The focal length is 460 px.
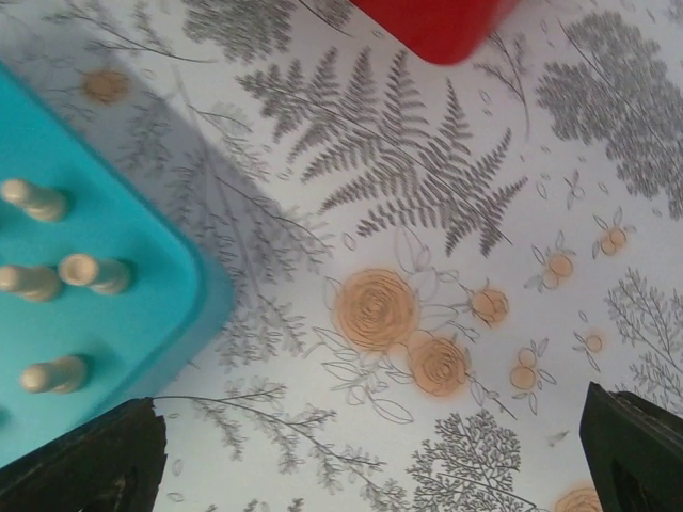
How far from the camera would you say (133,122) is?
9.17 inches

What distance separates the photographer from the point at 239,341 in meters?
0.22

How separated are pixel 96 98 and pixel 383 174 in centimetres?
14.7

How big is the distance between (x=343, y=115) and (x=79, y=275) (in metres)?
0.14

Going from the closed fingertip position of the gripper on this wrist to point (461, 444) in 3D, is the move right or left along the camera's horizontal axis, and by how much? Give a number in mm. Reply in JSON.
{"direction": "right", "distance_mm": 49}

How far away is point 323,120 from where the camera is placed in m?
0.24

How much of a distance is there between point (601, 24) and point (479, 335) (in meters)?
0.20

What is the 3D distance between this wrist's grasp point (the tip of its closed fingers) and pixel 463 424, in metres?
0.14

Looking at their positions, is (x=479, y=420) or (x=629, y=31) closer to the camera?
(x=479, y=420)

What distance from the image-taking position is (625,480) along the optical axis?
8.3 cm

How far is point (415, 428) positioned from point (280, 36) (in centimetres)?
21.1

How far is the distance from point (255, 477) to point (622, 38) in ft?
1.01

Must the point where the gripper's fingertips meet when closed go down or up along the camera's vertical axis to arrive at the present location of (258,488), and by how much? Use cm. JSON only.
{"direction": "down", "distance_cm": 6.9}

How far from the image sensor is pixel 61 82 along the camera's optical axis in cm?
23.5

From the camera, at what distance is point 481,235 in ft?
0.76

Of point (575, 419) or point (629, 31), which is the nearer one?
point (575, 419)

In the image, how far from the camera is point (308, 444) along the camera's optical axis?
0.21m

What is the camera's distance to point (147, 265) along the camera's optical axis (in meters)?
0.22

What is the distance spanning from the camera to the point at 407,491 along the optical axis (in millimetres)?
208

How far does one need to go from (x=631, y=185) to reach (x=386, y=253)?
0.14m

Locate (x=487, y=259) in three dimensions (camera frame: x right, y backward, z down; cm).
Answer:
(7.5, -22.9, 0.2)

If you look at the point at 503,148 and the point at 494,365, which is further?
the point at 503,148

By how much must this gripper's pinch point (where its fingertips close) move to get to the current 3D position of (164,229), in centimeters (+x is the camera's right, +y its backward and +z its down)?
(-7.0, -7.1, -4.4)

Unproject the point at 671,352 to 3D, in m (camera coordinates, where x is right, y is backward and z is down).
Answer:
(0.172, -0.225, 0.050)

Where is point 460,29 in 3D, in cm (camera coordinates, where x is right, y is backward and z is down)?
(5.8, -21.9, -11.0)
